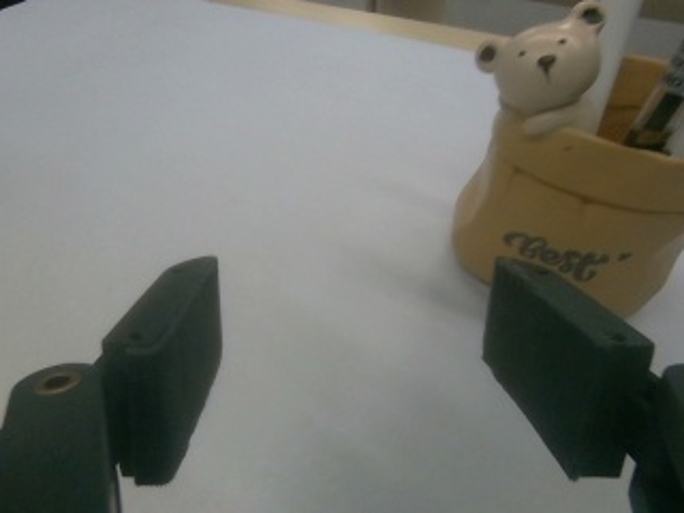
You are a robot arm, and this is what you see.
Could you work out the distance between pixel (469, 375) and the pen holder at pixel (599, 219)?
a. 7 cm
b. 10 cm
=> a.
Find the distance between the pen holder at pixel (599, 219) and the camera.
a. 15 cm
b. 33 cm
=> a.
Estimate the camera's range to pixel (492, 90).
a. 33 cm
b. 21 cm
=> a.
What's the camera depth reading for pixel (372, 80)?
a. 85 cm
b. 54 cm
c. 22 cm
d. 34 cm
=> d.
